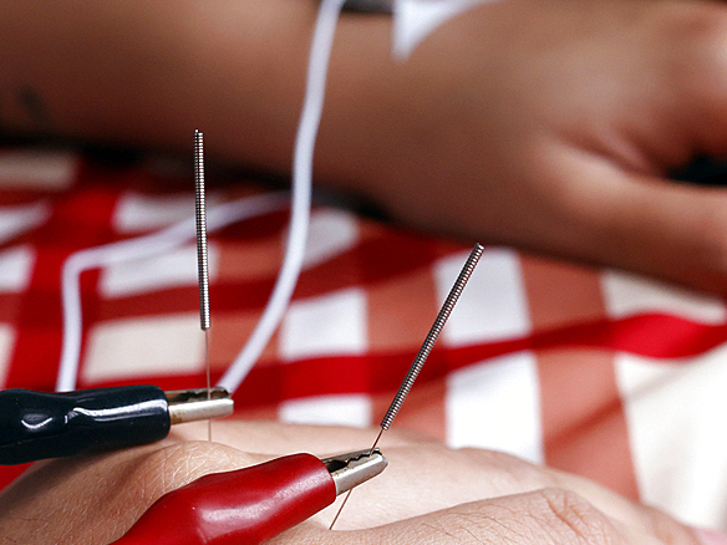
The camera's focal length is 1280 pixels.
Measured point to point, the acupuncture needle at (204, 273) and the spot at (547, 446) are 8.3 centimetres apart.
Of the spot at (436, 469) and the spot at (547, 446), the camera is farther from the spot at (547, 446).
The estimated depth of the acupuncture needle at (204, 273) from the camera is 17.5 centimetres.
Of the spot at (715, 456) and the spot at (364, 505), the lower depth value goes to the spot at (364, 505).
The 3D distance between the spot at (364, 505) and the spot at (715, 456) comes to 7.4 centimetres.
